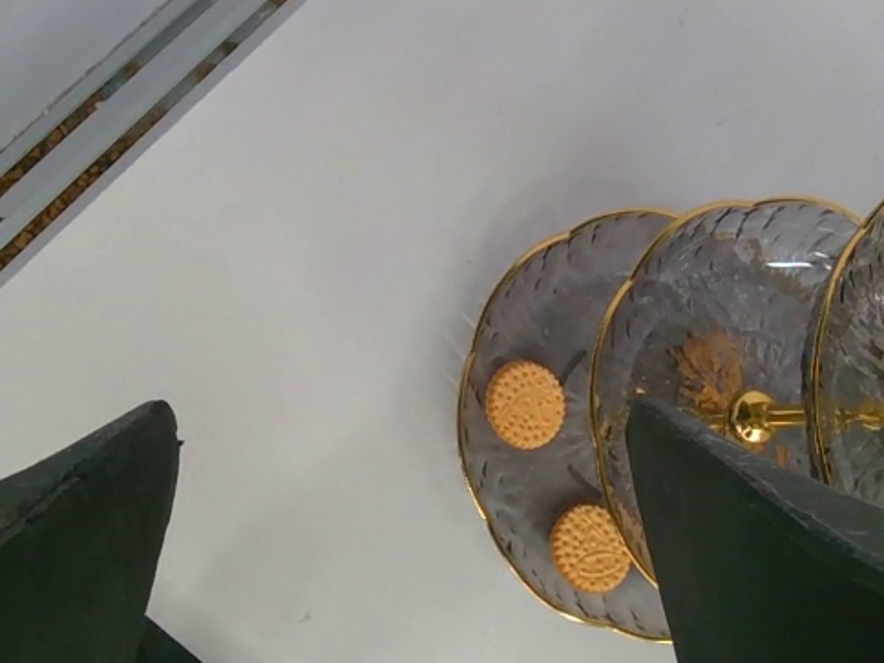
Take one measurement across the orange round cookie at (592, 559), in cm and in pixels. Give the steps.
Real span ≈ 4.8 cm
Edges: (568, 510), (608, 590)
Apparent span = √((608 - 568)² + (590 - 510)²) = 89 px
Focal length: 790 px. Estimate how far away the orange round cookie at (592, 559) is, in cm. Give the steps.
Depth = focal length · real span / apparent span = 790 · 4.8 / 89 = 42.6 cm
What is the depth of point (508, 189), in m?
0.473
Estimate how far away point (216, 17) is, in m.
0.480
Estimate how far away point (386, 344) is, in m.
0.442
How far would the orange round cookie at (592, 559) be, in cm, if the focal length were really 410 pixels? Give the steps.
Depth = focal length · real span / apparent span = 410 · 4.8 / 89 = 22.1 cm
